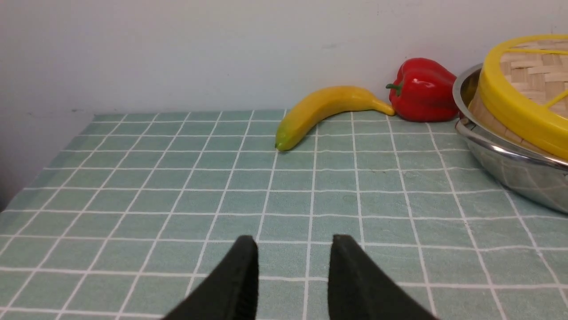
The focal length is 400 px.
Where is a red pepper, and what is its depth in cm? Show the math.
Position in the image: (420, 97)
Opposite edges: (419, 57), (424, 122)
Size in pixels = sqrt((424 - 419)^2 + (122 - 57)^2) = 65 px
Real size ≈ 8.1 cm
Depth = focal length * real size / size in pixels = 400 * 8.1 / 65 = 49.8 cm
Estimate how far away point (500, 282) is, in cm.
31.1
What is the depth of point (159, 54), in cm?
55.4
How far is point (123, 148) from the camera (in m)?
0.504
